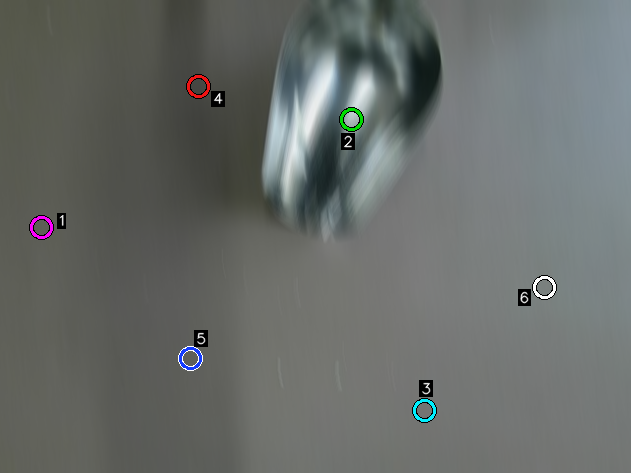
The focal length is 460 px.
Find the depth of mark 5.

about 0.304 m

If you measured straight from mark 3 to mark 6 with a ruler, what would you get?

about 0.119 m

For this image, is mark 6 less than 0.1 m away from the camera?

no

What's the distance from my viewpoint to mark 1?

about 0.300 m

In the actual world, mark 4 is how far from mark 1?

about 0.139 m

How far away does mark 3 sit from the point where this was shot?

about 0.311 m

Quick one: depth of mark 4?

about 0.305 m

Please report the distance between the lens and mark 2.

about 0.289 m

